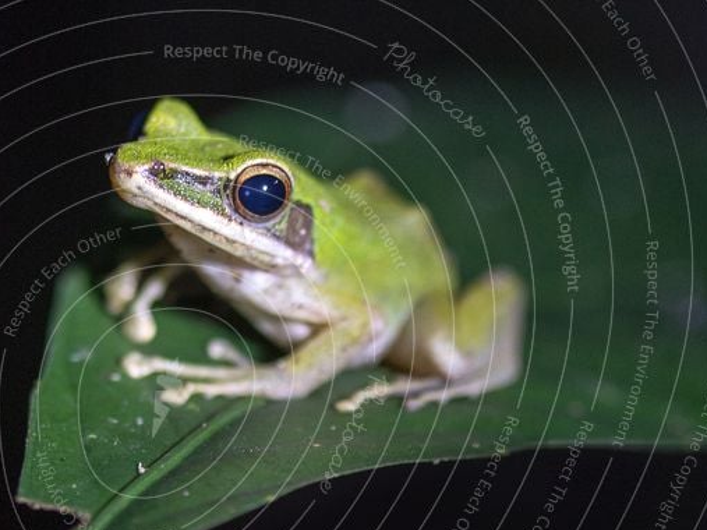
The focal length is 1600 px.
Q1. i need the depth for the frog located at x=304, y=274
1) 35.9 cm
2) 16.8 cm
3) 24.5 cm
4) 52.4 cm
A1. 2)

